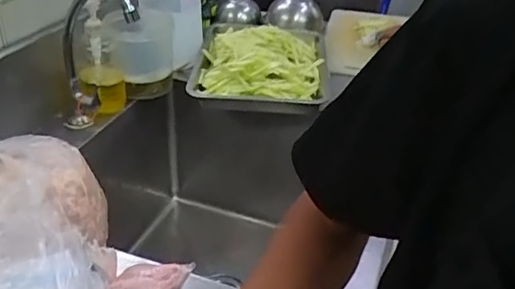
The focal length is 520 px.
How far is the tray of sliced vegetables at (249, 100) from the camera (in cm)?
115.6
